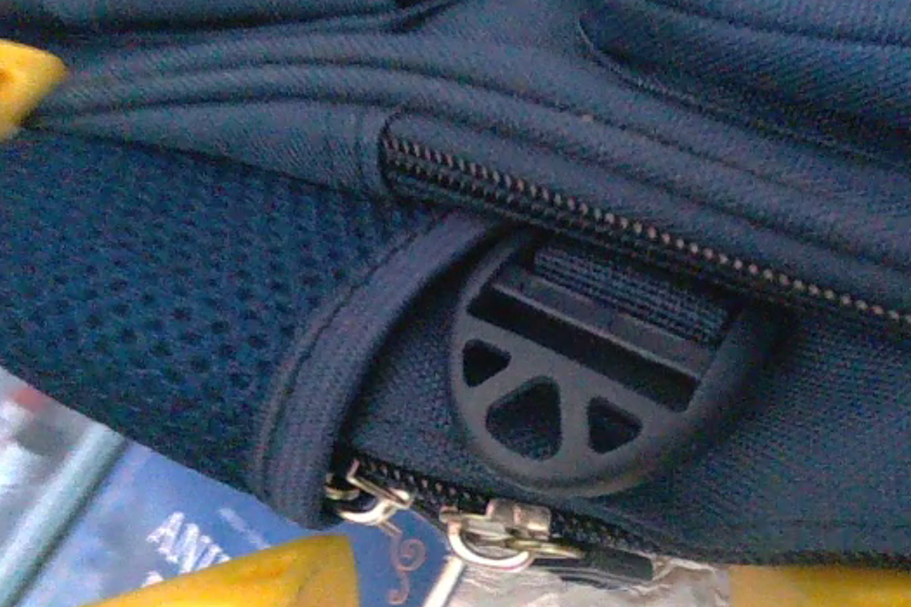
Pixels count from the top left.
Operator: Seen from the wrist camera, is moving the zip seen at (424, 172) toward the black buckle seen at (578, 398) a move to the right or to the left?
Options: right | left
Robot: right
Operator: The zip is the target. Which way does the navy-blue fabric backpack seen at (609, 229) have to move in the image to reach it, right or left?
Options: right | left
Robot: left
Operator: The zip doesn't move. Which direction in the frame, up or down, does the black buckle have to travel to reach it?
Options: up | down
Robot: up
